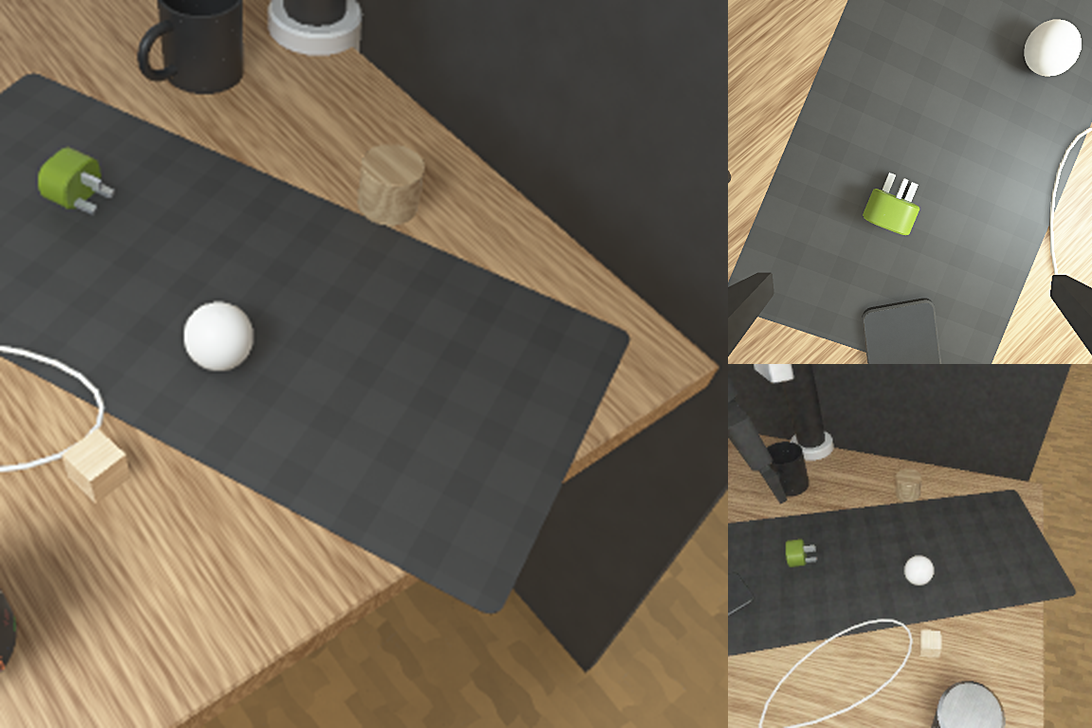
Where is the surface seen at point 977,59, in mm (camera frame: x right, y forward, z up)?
(63, 296, 116)

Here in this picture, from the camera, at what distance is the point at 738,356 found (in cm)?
28.2

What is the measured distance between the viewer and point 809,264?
285 millimetres

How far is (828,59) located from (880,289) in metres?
0.214

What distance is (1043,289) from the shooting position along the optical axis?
316 mm

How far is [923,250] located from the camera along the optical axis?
0.298m

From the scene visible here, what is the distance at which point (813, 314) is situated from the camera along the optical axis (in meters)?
0.288

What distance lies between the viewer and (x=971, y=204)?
0.301 metres

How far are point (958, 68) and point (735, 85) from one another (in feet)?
0.649

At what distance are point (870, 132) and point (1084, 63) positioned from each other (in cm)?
22.1

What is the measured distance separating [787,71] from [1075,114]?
27.5cm

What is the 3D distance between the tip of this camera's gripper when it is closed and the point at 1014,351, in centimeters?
25.4

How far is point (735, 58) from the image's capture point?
27.0cm

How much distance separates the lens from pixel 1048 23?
265mm

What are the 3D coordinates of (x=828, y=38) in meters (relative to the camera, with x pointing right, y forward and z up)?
(-0.073, 0.279, 0.127)

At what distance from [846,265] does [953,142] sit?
15.2 centimetres

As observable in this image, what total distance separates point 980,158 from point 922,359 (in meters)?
0.197

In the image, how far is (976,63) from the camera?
0.296m

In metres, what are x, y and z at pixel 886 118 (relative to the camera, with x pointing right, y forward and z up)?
(-0.021, 0.288, 0.058)
